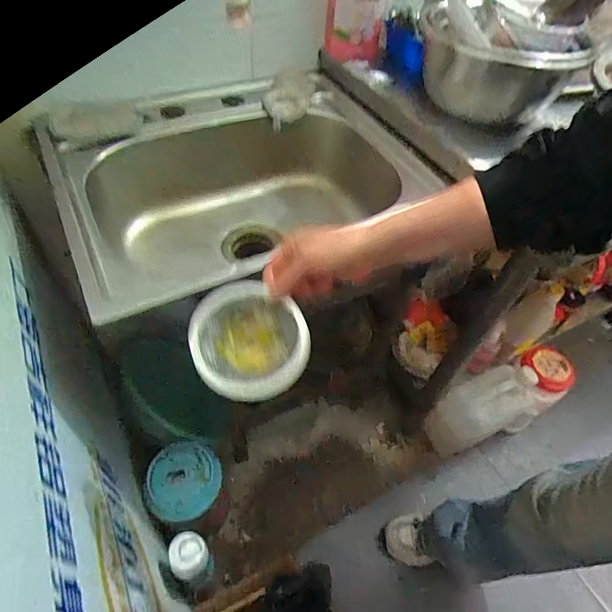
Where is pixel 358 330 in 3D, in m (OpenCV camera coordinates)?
(0.134, 0.063, 1.047)

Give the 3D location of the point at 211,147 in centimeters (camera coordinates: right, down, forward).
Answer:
(-17.4, -29.1, 75.6)

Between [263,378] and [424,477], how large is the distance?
93.0 cm

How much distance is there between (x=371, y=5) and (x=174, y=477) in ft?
3.064

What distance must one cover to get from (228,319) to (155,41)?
525 mm

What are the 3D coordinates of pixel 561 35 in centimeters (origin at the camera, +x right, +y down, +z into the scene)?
(34.6, -36.7, 56.0)

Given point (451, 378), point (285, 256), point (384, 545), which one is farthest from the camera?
point (451, 378)

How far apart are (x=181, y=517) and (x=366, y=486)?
527 millimetres

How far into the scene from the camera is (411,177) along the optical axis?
0.748 metres

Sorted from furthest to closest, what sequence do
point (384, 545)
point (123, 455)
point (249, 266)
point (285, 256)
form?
point (384, 545), point (123, 455), point (249, 266), point (285, 256)

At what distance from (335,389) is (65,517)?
31.16 inches

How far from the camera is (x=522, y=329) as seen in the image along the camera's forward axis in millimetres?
1003

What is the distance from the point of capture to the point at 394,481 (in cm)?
112.5

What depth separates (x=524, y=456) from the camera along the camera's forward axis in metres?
1.119

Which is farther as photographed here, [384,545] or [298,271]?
[384,545]

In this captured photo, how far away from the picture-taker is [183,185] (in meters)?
0.782

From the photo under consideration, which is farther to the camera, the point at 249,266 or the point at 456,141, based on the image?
the point at 456,141

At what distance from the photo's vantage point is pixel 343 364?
108.7 cm

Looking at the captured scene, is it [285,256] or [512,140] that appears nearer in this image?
[285,256]

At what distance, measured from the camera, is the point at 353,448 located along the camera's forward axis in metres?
1.128

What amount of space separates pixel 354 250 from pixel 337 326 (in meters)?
0.643

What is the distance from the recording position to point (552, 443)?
1.126 m

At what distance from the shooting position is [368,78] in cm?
75.3
